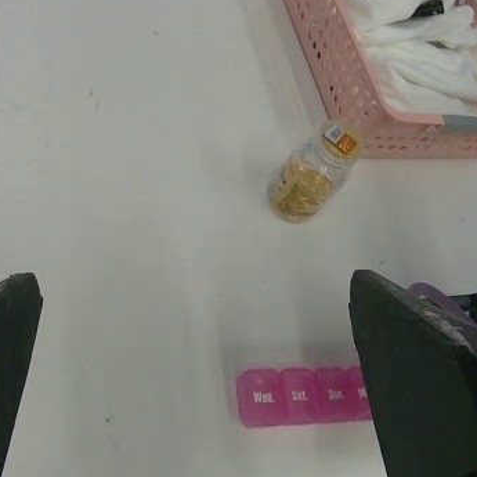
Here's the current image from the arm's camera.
Question: How far left or right should I steer the arm to line up with the pink lattice basket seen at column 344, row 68 (millimeters)?
Answer: right: 148 millimeters

Question: gripper pushed 160 millimeters where it points... still short of the pink lattice basket? Reply YES or NO.
Answer: YES

